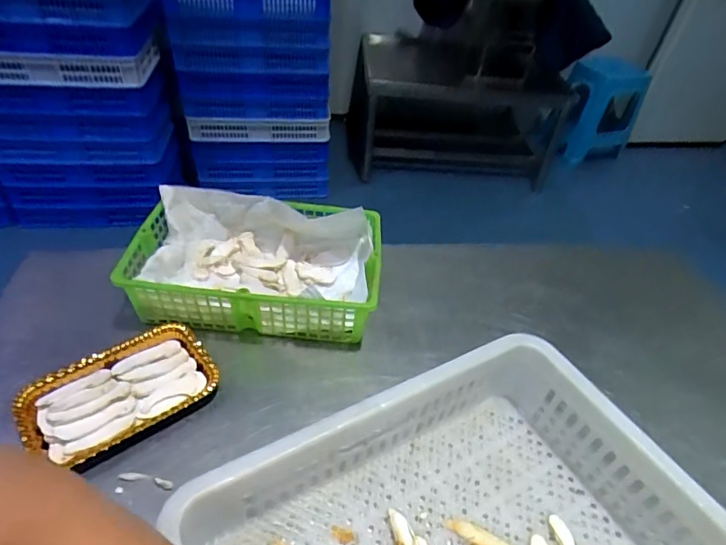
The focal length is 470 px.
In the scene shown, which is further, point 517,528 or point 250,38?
point 250,38

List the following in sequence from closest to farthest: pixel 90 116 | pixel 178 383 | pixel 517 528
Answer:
1. pixel 517 528
2. pixel 178 383
3. pixel 90 116

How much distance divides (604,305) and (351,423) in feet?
1.506

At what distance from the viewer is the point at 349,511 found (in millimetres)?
456

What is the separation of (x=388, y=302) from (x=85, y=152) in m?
1.456

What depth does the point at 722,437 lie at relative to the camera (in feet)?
1.918

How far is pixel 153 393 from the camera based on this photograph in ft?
1.700

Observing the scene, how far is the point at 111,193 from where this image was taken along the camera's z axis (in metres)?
1.734

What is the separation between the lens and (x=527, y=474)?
505 mm

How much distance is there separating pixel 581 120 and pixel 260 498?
8.227 feet

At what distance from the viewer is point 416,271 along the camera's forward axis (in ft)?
2.499

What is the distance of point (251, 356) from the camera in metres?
0.591

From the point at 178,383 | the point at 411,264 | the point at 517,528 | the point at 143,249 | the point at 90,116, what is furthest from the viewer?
the point at 90,116

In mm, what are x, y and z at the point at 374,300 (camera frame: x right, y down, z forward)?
(13, 33, 553)

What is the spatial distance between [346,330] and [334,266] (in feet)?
0.452

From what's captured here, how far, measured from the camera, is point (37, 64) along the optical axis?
141.5cm

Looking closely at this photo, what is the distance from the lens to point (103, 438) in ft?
1.552

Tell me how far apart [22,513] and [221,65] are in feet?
5.388

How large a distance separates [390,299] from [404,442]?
0.234m

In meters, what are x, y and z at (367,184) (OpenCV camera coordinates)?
(0.020, -0.392, 2.085)

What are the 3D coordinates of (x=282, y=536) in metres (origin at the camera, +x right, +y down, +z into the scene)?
(-0.074, 0.244, 0.433)

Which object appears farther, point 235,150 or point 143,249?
point 235,150

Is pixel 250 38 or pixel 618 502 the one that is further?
pixel 250 38
